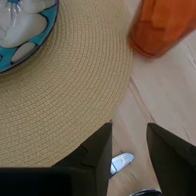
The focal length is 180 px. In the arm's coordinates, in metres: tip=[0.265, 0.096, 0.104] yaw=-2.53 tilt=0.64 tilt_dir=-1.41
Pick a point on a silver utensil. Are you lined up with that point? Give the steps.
Silver utensil: pixel (122, 161)
Going straight down, the gripper lands at: (91, 133)
Gap right in the picture: about 0.041 m
Gap up in the picture: about -0.035 m
Picture right, in the arm's axes = (cos(yaw), sin(yaw)) = (cos(-2.53), sin(-2.53)) = (-0.819, -0.574)
Picture up, in the arm's axes = (-sin(yaw), cos(yaw)) = (0.574, -0.819)
Move = gap right * picture right + gap up * picture up = 0.041 * (-0.819, -0.574) + (-0.035) * (0.574, -0.819) = (-0.054, 0.005) m
Target = tip + move = (0.265, 0.096) + (-0.054, 0.005) = (0.211, 0.101) m
Distance to move = sqrt((-0.054)^2 + 0.005^2) = 0.054 m
Lined up (within 0.02 m)? 0.054 >= 0.02, so no
